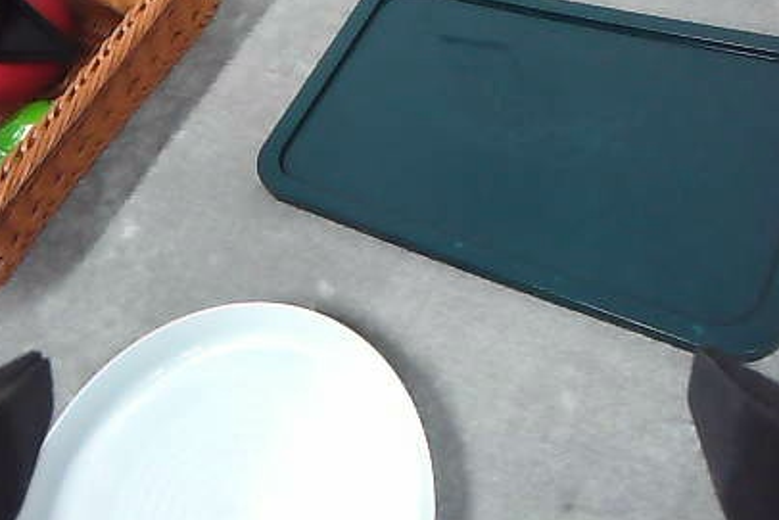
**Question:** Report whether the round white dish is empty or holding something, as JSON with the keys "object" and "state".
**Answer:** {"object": "round white dish", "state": "empty"}

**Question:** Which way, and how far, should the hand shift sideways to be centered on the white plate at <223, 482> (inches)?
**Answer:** 2.5 left

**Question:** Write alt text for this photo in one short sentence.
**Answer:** A round white plate, a dark teal tray and part of a woven basket sit on a grey surface.

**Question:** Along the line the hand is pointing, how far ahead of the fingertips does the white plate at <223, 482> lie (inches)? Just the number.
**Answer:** 7.5

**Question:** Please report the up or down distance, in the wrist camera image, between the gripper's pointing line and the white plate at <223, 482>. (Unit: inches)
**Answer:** 7.3 down

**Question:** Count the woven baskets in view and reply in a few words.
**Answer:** One woven basket

